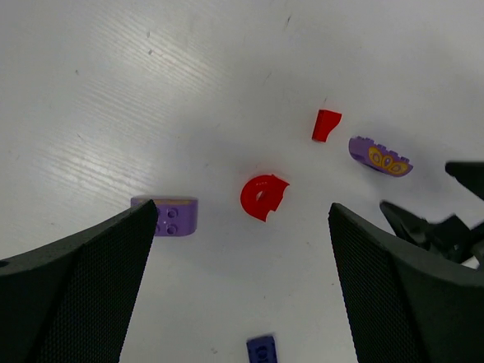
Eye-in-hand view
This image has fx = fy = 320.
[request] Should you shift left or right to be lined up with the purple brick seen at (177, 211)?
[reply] Left for the purple brick seen at (177, 211).
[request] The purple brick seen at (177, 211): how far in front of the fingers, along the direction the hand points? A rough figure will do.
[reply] It's 8 cm.
